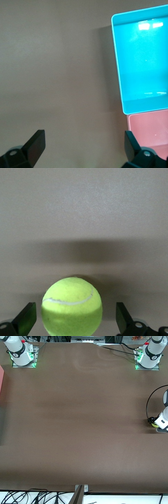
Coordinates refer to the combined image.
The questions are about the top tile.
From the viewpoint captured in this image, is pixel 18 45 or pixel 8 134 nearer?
pixel 18 45

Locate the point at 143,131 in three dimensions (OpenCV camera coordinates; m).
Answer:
(0.256, 0.204, 0.559)

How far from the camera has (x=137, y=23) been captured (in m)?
0.472

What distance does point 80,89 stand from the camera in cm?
54.7

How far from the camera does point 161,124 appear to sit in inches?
21.39

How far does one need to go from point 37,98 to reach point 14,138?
0.223 meters

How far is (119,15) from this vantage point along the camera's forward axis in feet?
1.298

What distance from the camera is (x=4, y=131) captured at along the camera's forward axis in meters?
0.623

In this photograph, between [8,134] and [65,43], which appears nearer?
[65,43]

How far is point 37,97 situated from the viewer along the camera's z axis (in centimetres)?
57.3

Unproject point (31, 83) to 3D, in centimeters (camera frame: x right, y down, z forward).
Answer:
(-21.1, -0.2, 56.3)

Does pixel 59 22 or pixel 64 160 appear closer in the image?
pixel 59 22

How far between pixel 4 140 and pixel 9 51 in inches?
15.62

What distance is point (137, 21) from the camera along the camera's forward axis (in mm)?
467

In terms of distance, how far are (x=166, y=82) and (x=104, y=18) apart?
34.2 cm

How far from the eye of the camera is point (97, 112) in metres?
0.560

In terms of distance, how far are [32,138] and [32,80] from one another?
459mm
